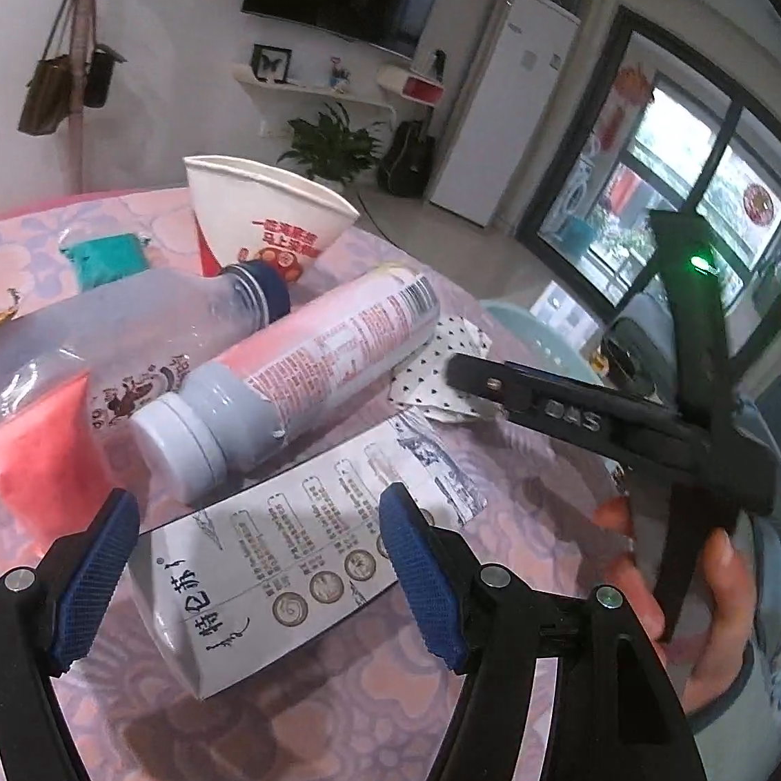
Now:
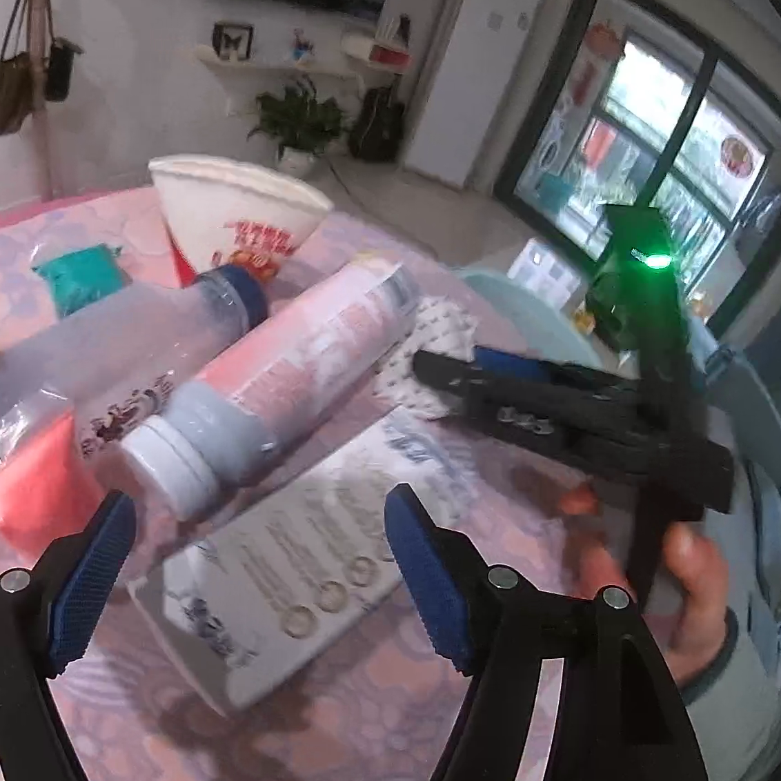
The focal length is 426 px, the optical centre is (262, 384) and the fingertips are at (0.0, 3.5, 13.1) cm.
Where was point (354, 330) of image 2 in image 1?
[373, 331]
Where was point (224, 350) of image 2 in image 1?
[243, 339]
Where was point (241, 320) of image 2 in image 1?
[262, 314]
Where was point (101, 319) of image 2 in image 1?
[124, 294]
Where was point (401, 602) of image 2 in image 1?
[400, 609]
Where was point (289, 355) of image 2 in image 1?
[308, 346]
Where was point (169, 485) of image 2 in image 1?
[177, 464]
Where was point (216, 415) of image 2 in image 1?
[230, 397]
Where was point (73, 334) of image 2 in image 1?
[95, 305]
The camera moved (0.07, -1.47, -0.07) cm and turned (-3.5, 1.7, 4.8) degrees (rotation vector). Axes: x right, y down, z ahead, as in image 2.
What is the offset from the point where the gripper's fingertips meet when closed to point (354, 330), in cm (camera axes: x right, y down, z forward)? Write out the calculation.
Match in image 1: (373, 331)
Lens distortion: small
Corrected for the turn = (373, 331) rotated by (3.5, -1.7, -4.8) degrees = (355, 296)
Shift in y = 296 − 330 = -34 px
Pixels from centre = 296 − 384 = -88 px
Depth = (focal length × move down − pixels from centre × move ahead) ÷ shift = (426 × (-1.47) − (-88) × (-0.07)) ÷ (-34) = (-626.22 − 6.16) ÷ (-34) = -632.38 ÷ (-34) = 18.6 cm
Right of the camera = (x − centre x) × depth ÷ focal length = (354 − 262) × 18.6 ÷ 426 = 4.0 cm
Down from the camera = (y − centre y) × depth ÷ focal length = (330 − 384) × 18.6 ÷ 426 = -2.4 cm
Offset = (right, down, depth) − fingertips = (4.0, -2.4, 18.6) − (0.0, 3.5, 13.1) = (4.0, -5.9, 5.5) cm
Between the fingers? no
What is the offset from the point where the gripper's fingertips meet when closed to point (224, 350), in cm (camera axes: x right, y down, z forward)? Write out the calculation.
Match in image 1: (243, 339)
Lens distortion: small
Corrected for the turn = (243, 339) rotated by (3.5, -1.7, -4.8) degrees = (225, 315)
Shift in y = 315 − 350 = -35 px
Pixels from centre = 315 − 384 = -69 px
Depth = (focal length × move down − pixels from centre × move ahead) ÷ shift = (426 × (-1.47) − (-69) × (-0.07)) ÷ (-35) = (-626.22 − 4.83) ÷ (-35) = -631.05 ÷ (-35) = 18.0 cm
Right of the camera = (x − centre x) × depth ÷ focal length = (224 − 262) × 18.0 ÷ 426 = -1.6 cm
Down from the camera = (y − centre y) × depth ÷ focal length = (350 − 384) × 18.0 ÷ 426 = -1.4 cm
Offset = (right, down, depth) − fingertips = (-1.6, -1.4, 18.0) − (0.0, 3.5, 13.1) = (-1.6, -4.9, 4.9) cm
Between the fingers? no
